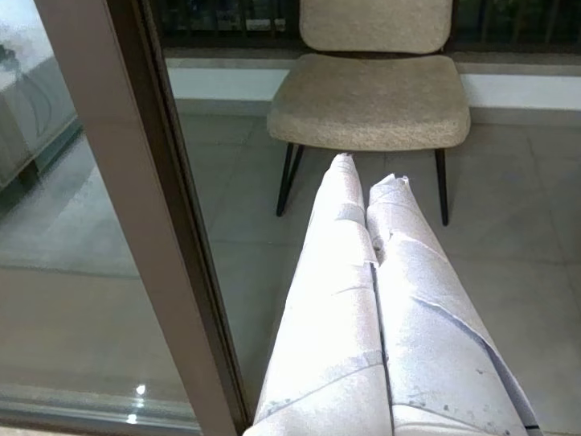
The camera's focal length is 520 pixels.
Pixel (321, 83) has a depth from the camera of 1.72 m.
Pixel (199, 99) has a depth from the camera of 2.33 m.
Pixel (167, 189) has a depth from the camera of 0.67 m.
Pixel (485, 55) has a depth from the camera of 1.97 m.
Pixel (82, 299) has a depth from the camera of 0.88 m.
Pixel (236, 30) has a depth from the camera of 2.22 m.
